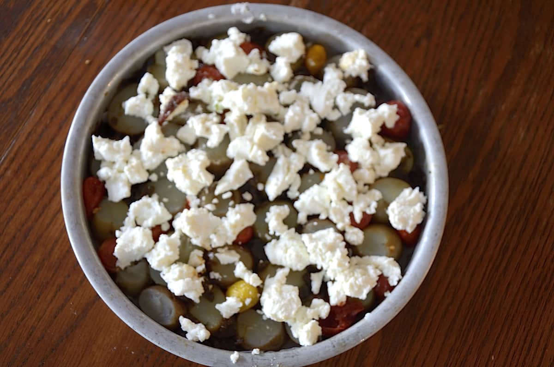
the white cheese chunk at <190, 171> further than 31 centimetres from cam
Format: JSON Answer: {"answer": true}
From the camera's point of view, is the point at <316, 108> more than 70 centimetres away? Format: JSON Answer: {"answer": false}
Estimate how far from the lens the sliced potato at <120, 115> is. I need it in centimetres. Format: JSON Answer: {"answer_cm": 51.1}
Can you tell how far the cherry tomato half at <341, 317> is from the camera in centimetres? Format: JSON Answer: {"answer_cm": 48.9}
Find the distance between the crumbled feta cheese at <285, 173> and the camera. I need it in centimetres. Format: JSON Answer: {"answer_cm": 50.3}
